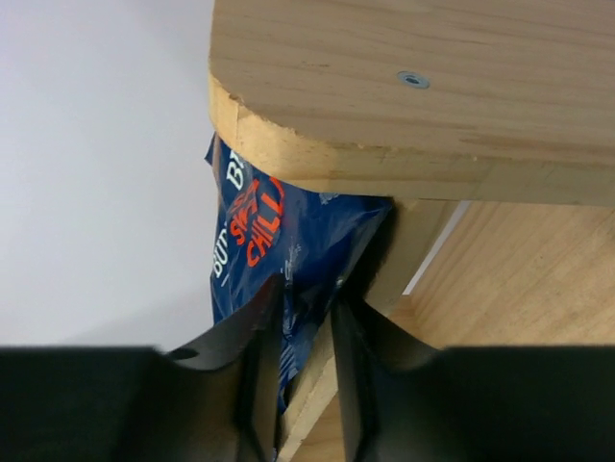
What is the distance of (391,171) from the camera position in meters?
0.088

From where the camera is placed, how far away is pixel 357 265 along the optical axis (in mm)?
131

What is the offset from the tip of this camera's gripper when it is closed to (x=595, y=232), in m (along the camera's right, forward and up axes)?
(0.207, 0.120, 0.021)

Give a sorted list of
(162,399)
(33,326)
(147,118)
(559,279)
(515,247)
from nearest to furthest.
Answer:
(162,399), (559,279), (515,247), (147,118), (33,326)

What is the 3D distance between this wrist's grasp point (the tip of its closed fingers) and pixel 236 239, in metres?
0.069

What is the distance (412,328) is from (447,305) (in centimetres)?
7.7

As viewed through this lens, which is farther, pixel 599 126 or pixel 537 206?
pixel 537 206

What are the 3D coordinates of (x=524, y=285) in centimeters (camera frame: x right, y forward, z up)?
(19.0, 33.3, -4.5)

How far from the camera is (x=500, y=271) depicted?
362 mm

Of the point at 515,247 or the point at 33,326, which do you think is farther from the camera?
the point at 33,326

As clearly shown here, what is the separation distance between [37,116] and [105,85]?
0.301 ft

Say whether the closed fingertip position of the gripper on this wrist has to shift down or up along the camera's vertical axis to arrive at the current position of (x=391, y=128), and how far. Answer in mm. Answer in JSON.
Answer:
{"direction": "up", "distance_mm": 45}

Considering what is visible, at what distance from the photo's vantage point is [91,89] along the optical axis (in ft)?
1.351

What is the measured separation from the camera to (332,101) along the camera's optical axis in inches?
3.63

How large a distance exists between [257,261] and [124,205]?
1.392 ft

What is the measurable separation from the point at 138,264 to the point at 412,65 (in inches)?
23.67

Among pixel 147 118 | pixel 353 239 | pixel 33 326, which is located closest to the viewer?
pixel 353 239

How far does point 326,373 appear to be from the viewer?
0.620 feet

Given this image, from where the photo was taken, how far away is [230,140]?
0.095 metres

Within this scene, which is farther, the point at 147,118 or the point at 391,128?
the point at 147,118

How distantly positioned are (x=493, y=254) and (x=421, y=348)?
335mm

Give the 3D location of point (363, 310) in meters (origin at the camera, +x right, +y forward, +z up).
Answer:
(0.015, 0.105, -0.021)

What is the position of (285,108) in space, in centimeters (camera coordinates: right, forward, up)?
(-0.6, 8.6, 2.9)

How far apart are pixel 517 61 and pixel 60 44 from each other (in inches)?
16.88

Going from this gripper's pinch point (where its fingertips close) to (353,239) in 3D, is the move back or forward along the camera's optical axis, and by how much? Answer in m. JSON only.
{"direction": "back", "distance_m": 0.040}

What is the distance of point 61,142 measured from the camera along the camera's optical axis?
0.451 m

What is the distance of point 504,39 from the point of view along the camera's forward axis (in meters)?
0.145
